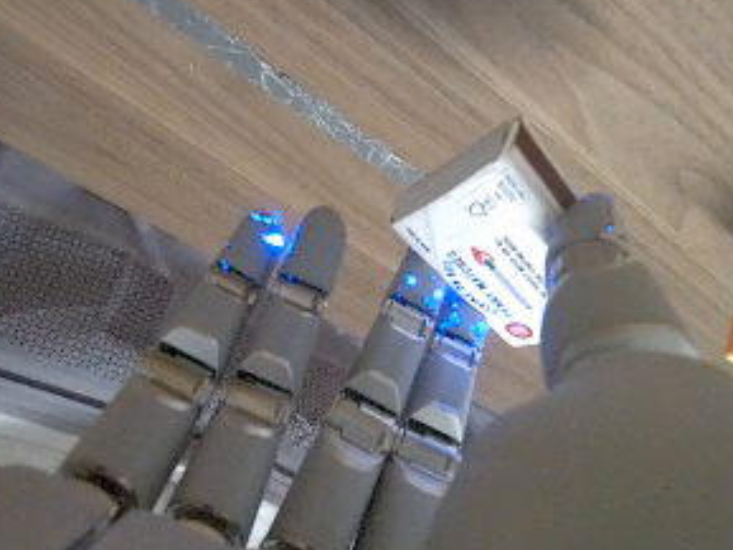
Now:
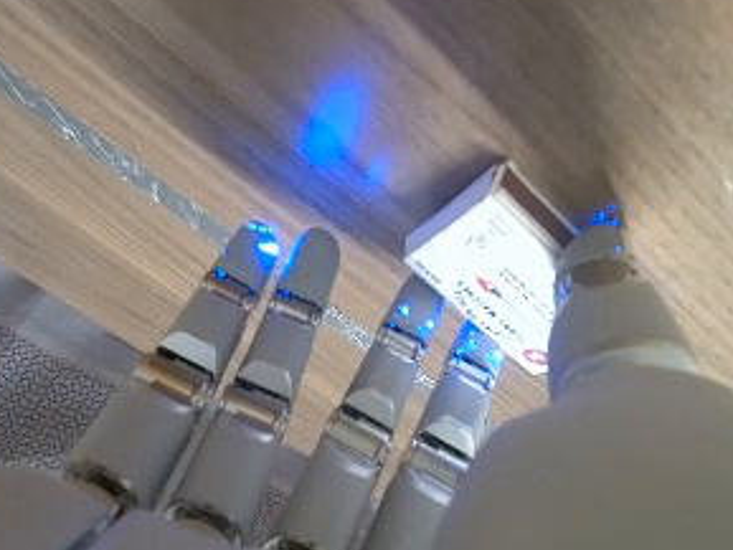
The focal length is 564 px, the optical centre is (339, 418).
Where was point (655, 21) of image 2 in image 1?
out of view
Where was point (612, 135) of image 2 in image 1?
out of view
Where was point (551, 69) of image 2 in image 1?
out of view
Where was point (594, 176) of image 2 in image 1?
out of view
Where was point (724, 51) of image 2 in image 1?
out of view
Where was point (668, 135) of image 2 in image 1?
out of view
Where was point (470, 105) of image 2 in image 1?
out of view
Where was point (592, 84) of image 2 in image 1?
out of view
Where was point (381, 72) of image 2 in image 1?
out of view
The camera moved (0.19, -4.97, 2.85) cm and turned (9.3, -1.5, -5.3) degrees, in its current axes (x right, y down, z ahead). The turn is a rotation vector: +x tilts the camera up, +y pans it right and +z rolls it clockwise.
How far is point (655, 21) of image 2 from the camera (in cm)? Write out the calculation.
In image 1: out of view, so can't triangulate
Depth ~ 9.3 cm
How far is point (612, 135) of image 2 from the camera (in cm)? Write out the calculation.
In image 1: out of view, so can't triangulate
Depth ~ 11.3 cm
